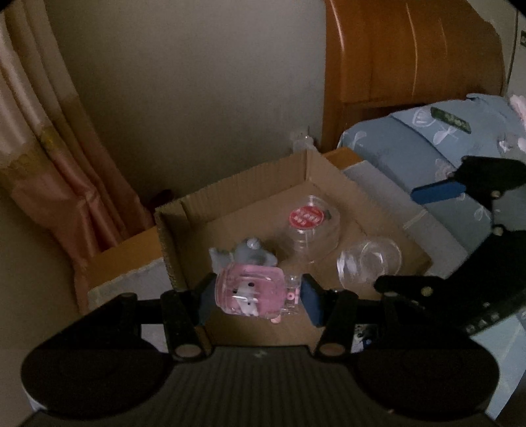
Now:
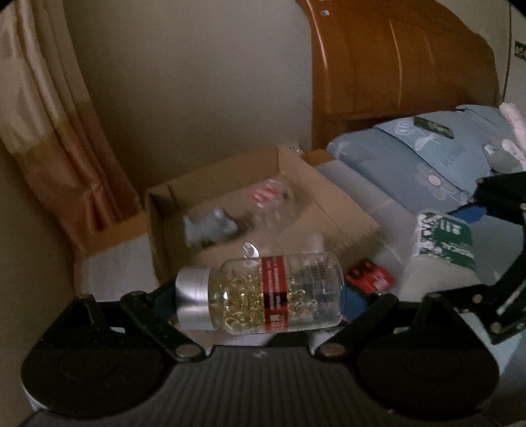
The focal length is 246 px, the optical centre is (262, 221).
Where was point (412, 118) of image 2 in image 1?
[428, 109]
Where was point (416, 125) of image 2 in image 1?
[434, 117]
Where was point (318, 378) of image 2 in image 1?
on the gripper
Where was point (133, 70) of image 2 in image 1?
[126, 57]
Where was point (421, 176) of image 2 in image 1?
[441, 174]
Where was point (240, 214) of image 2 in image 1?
[271, 235]
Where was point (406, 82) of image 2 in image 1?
[421, 70]
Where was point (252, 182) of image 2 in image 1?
[278, 191]
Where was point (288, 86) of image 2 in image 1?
[298, 70]
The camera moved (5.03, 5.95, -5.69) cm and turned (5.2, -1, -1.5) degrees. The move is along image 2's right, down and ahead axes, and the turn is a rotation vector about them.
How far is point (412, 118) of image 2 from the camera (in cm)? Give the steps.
In image 1: (428, 109)
Lens distortion: too large to triangulate
Depth by eye ≈ 71.5 cm
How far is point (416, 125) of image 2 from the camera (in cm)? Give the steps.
In image 1: (434, 117)
Lens distortion: too large to triangulate
Depth by eye ≈ 68.3 cm
